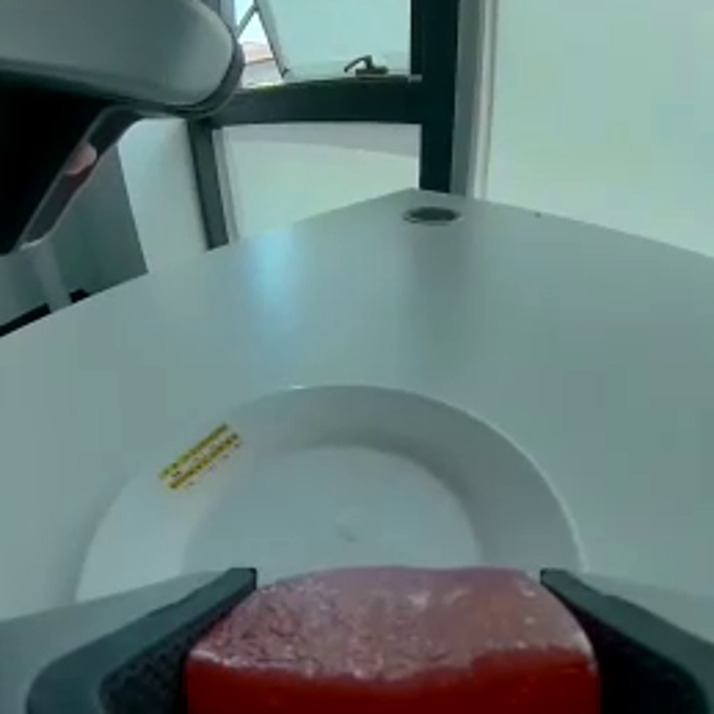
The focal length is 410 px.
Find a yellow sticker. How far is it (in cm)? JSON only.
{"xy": [224, 439], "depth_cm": 16.0}
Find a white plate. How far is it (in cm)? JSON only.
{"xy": [340, 475], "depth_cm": 15.3}
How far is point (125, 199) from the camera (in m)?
1.121
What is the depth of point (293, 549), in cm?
12.7
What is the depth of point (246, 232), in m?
1.387
